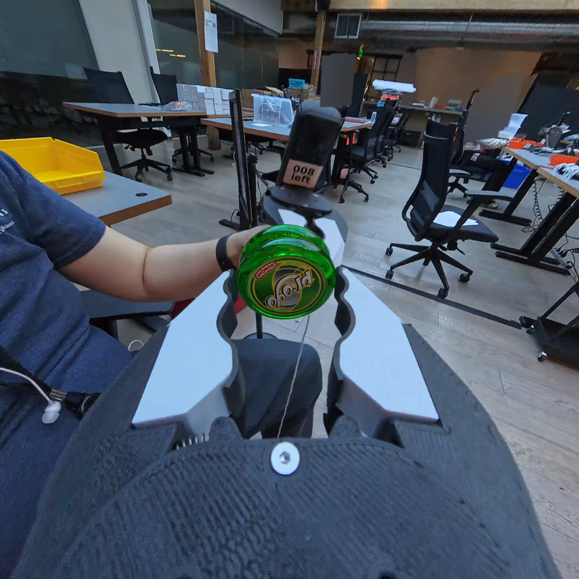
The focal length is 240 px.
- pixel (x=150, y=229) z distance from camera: 2.1 metres
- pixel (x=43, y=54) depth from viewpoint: 3.3 metres
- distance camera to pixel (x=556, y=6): 4.5 metres
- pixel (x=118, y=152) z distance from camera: 3.9 metres
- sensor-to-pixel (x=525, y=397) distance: 1.2 metres
